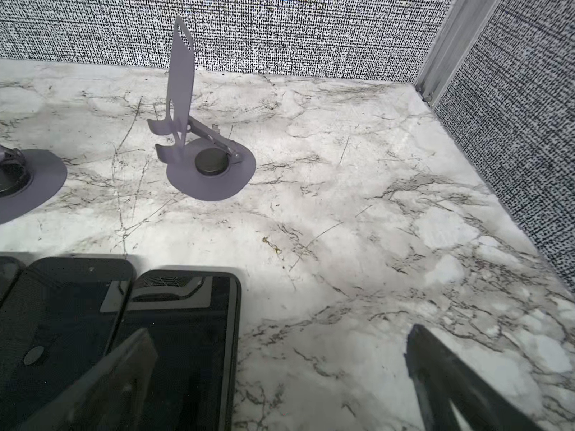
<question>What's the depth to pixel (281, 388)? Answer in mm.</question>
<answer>Roughly 142 millimeters from the viewpoint.</answer>
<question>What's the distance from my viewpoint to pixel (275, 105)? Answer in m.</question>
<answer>About 0.310 meters.</answer>
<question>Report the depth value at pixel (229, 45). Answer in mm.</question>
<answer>Looks like 363 millimeters.</answer>
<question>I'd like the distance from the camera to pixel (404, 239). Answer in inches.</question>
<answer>Pixel (404, 239) sits about 8.4 inches away.</answer>
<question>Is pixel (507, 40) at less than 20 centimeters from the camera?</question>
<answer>no</answer>
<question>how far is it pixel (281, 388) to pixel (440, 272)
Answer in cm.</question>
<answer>That's roughly 14.6 centimeters.</answer>
